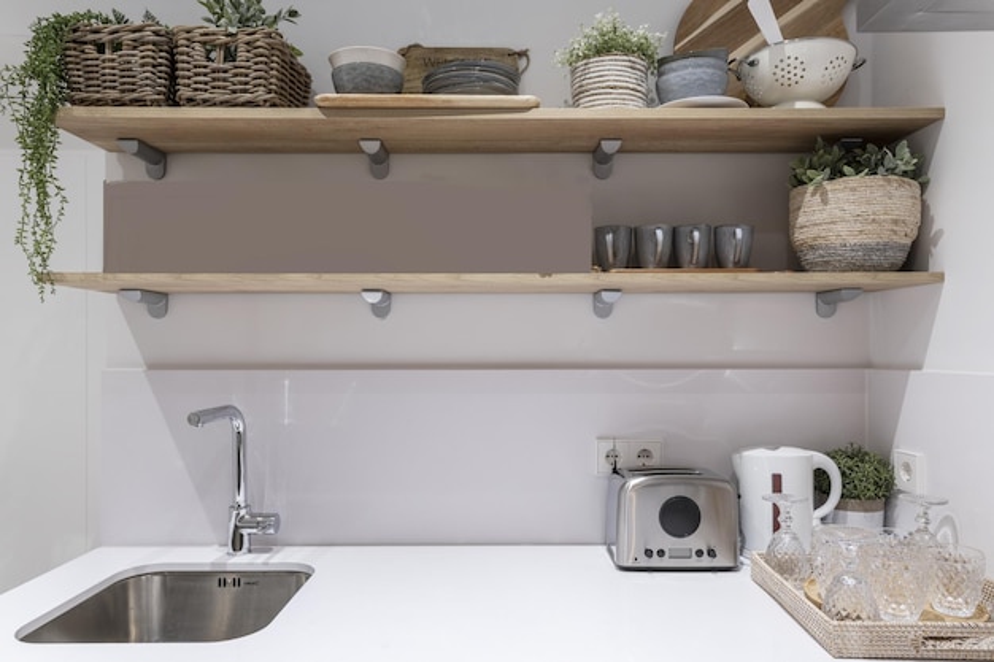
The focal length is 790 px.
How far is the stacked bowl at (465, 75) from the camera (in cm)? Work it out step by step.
Edges: (423, 77), (520, 78)
Real span ≈ 19.9 cm
Span in the image = √((520 − 423)² + (78 − 77)²) = 97 px
Distance from the camera = focal length × real span / span in the image = 790 × 19.9 / 97 = 162.1 cm
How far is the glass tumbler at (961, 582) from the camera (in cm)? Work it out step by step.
Edges: (958, 546), (958, 618)
Real span ≈ 11.6 cm
Span in the image = 618 − 546 = 72 px
Distance from the camera = focal length × real span / span in the image = 790 × 11.6 / 72 = 127.3 cm
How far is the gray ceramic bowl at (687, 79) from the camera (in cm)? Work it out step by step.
Edges: (655, 81), (728, 70)
Real span ≈ 15.2 cm
Span in the image = √((728 − 655)² + (81 − 70)²) = 74 px
Distance from the camera = focal length × real span / span in the image = 790 × 15.2 / 74 = 162.3 cm
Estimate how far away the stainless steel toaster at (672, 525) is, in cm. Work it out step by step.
Edges: (605, 520), (739, 521)
Real span ≈ 27.1 cm
Span in the image = √((739 − 605)² + (521 − 520)²) = 134 px
Distance from the camera = focal length × real span / span in the image = 790 × 27.1 / 134 = 159.8 cm
